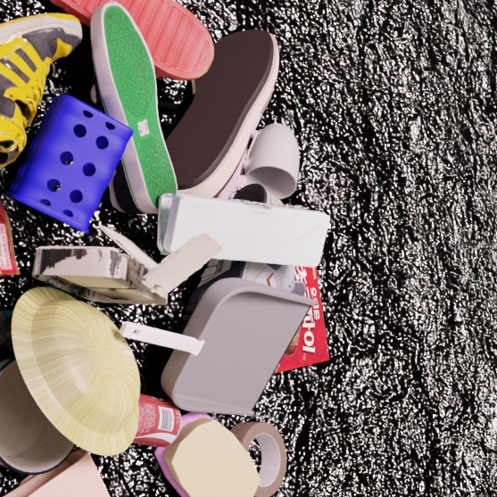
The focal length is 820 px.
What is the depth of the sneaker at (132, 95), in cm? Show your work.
Edge pixels: (119, 4), (147, 214)
Physical size across the view: about 23.7 cm
Apparent size = sqrt((147 - 119)^2 + (214 - 4)^2) = 212 px
Depth = focal length * physical size / apparent size = 820 * 23.7 / 212 = 91.7 cm
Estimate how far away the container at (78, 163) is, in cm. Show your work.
Edge pixels: (98, 109), (47, 216)
Physical size across the view: about 12.0 cm
Apparent size = sqrt((98 - 47)^2 + (216 - 109)^2) = 119 px
Depth = focal length * physical size / apparent size = 820 * 12.0 / 119 = 82.7 cm
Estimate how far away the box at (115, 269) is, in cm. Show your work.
Edge pixels: (35, 251), (203, 265)
Physical size across the view: about 17.1 cm
Apparent size = sqrt((203 - 35)^2 + (265 - 251)^2) = 169 px
Depth = focal length * physical size / apparent size = 820 * 17.1 / 169 = 83.0 cm
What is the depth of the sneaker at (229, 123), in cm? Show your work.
Edge pixels: (260, 30), (183, 193)
Physical size across the view: about 23.2 cm
Apparent size = sqrt((260 - 183)^2 + (193 - 30)^2) = 180 px
Depth = focal length * physical size / apparent size = 820 * 23.2 / 180 = 105.7 cm
